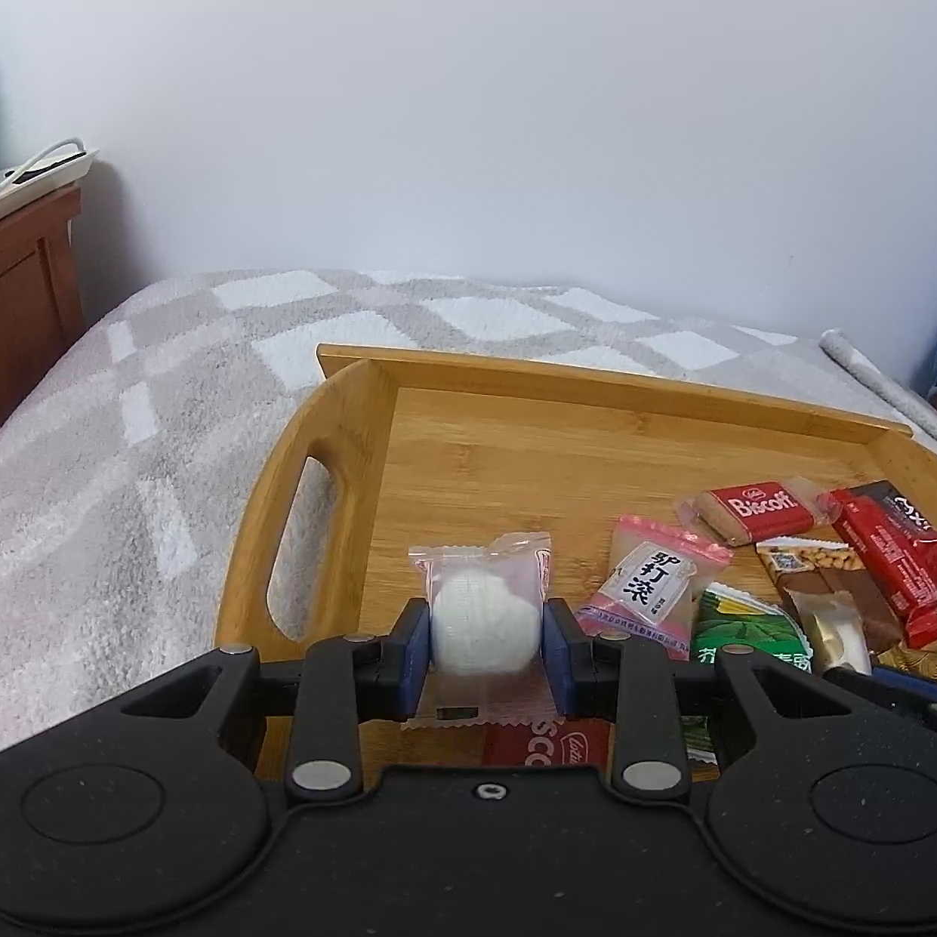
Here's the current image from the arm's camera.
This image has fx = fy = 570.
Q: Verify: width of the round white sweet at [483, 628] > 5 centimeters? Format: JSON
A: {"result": false}
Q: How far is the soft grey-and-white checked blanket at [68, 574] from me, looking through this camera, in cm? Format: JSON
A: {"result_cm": 18.1}
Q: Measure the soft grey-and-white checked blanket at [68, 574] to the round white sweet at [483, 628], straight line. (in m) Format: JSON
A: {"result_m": 0.178}
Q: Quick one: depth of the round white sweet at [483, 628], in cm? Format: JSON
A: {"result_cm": 13.3}
